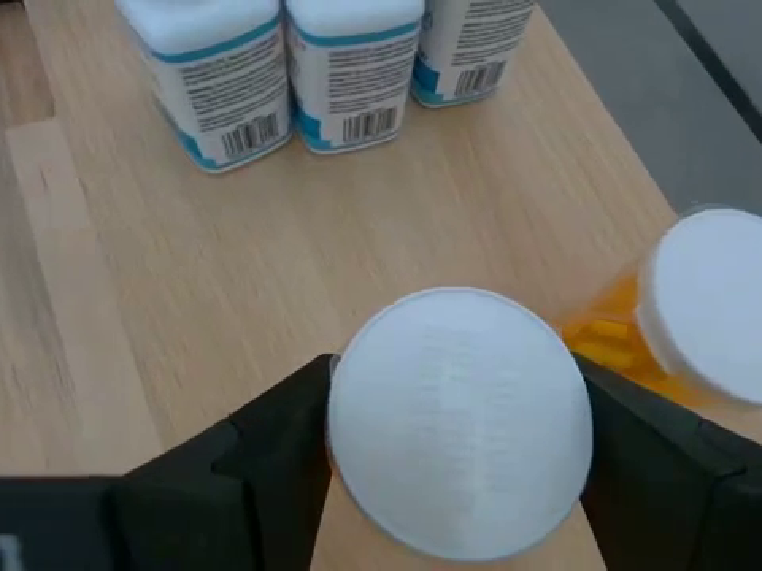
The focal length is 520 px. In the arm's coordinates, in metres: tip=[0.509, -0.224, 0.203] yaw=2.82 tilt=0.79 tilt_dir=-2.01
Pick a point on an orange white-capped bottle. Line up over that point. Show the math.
Orange white-capped bottle: at (461, 422)
Spot straight below the gripper: (452, 377)
Error right in the image ~ -0.003 m
Error up in the image ~ -0.013 m
Image right, in the arm's axes = (cos(yaw), sin(yaw)) = (cos(2.82), sin(2.82)) = (-0.949, 0.316)
Image up, in the arm's axes = (-sin(yaw), cos(yaw)) = (-0.316, -0.949)
Move = error right * image right + error up * image up = -0.003 * (-0.949, 0.316) + (-0.013) * (-0.316, -0.949) = (0.007, 0.011) m
Target = tip + move = (0.509, -0.224) + (0.007, 0.011) = (0.516, -0.213) m
Distance to move = sqrt(0.007**2 + 0.011**2) = 0.013 m
Lined up before the move (within 0.02 m)? 0.013 < 0.02, so yes
